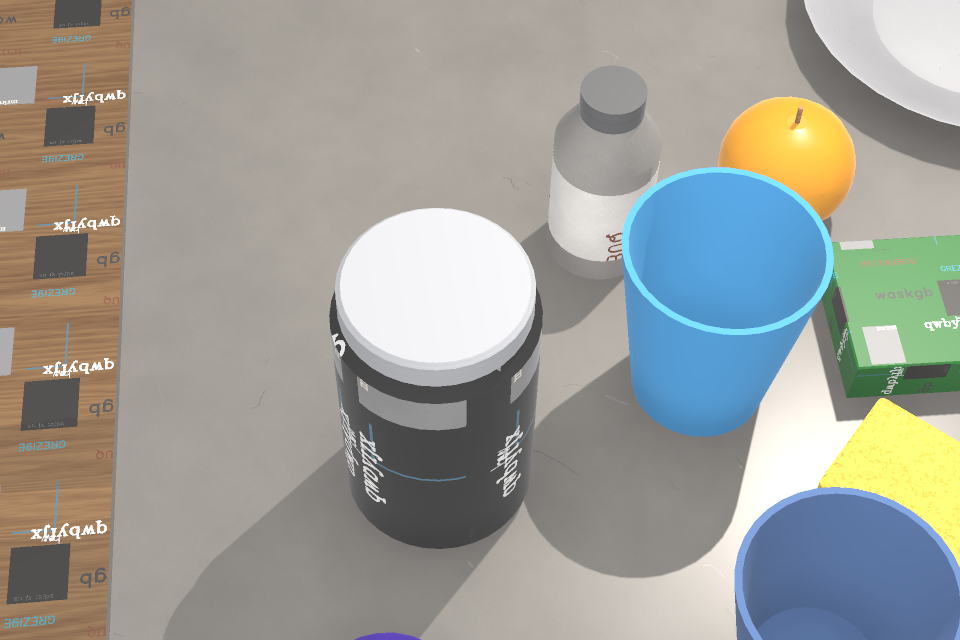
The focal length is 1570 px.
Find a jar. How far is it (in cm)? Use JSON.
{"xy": [437, 374], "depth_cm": 57.7}
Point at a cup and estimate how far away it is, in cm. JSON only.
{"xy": [720, 278], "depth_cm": 73.2}
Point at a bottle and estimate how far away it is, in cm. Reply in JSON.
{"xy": [600, 171], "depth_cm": 71.5}
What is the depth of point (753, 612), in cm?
65.1
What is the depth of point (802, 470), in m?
0.72
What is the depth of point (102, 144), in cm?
162.1
